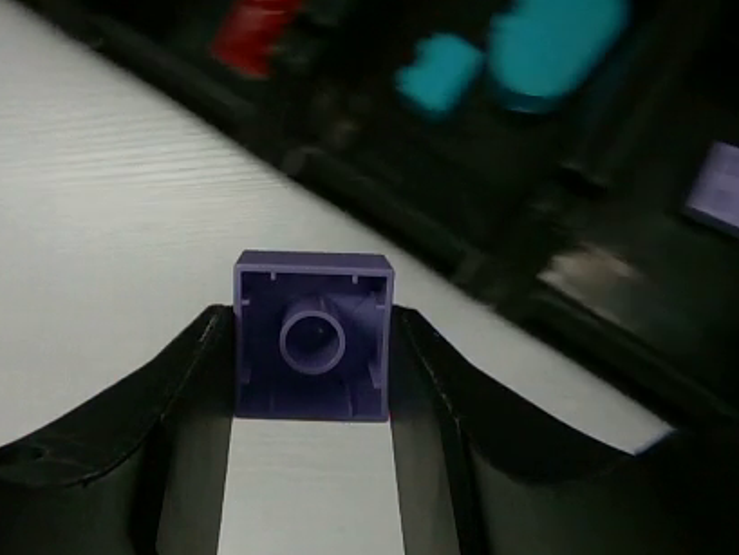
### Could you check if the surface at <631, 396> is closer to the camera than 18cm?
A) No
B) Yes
A

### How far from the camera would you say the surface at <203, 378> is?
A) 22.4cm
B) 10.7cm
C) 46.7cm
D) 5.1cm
B

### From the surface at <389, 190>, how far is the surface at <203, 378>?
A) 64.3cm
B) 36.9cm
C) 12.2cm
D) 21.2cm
D

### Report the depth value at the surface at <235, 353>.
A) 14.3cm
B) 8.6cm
A

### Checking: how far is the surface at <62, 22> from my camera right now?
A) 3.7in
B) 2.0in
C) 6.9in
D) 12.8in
D

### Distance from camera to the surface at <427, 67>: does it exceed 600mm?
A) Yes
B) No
B

